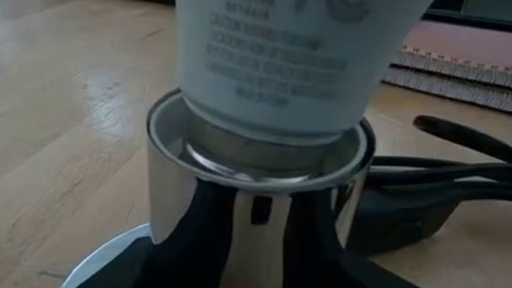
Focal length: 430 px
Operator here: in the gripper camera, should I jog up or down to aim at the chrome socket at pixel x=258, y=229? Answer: up
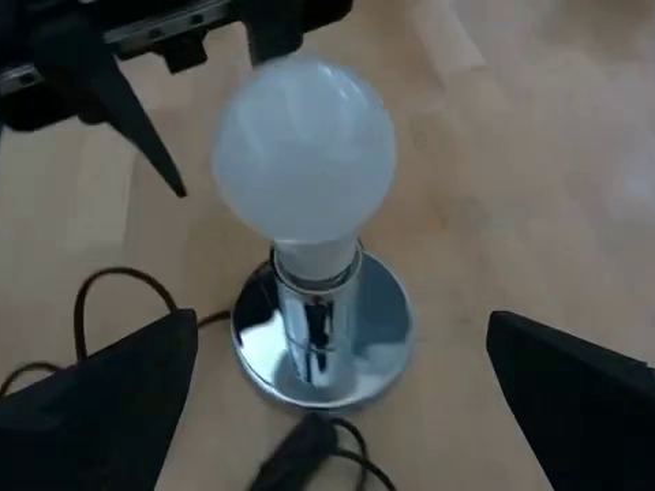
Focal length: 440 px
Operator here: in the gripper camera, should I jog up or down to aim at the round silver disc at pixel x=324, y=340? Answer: down
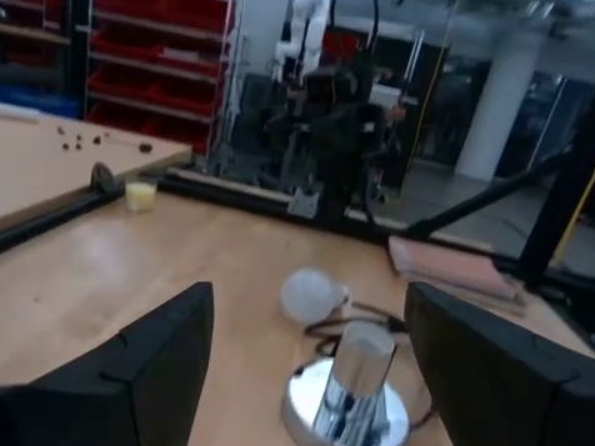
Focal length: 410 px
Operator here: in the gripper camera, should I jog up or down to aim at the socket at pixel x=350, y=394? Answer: down
